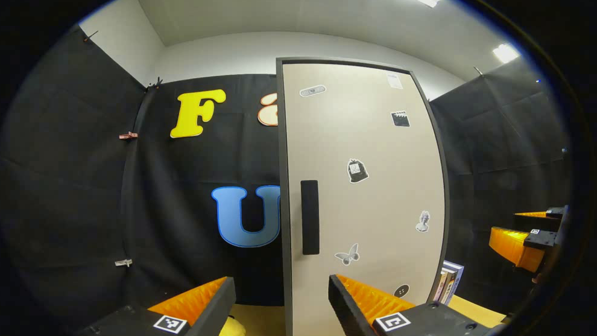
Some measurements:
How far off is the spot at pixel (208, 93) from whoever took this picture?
90.8 cm

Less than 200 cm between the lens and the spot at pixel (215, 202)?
yep

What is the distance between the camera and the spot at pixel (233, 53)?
106.2 cm

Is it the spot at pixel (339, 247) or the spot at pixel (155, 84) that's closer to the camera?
the spot at pixel (339, 247)

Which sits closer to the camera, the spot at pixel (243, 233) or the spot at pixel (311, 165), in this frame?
the spot at pixel (311, 165)

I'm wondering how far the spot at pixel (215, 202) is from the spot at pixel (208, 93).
67.7 cm

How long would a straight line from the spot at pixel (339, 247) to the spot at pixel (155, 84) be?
134.6 cm

